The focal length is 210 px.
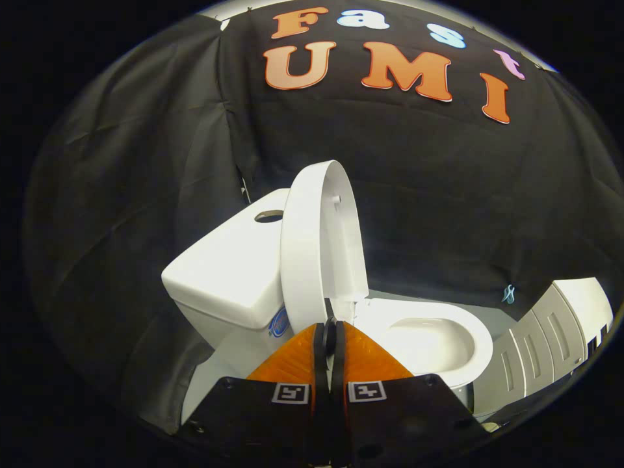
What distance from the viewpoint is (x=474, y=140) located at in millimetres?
642

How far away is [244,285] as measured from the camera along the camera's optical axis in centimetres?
19.4

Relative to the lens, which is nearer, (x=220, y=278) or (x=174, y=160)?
(x=220, y=278)

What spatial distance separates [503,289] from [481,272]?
0.301 meters

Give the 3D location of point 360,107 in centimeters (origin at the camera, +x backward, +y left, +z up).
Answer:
(-73.0, -18.8, 61.5)

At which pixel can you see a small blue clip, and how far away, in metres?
(508, 294), 0.857 metres

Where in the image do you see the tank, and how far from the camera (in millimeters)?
[226, 272], 212 millimeters

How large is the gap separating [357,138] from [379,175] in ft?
0.692

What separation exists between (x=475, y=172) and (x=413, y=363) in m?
0.925

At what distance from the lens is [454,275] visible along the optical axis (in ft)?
3.368

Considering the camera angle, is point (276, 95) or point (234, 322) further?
point (276, 95)

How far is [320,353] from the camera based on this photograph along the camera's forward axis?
3.74 inches

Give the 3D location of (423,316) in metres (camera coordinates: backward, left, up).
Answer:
(-0.509, -0.317, -0.273)

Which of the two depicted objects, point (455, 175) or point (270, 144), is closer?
point (455, 175)

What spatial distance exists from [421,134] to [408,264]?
0.780 m

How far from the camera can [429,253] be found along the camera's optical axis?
101.1cm

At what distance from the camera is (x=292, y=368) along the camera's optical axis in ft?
0.270

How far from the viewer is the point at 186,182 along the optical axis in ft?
2.429

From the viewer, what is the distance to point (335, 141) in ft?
2.808
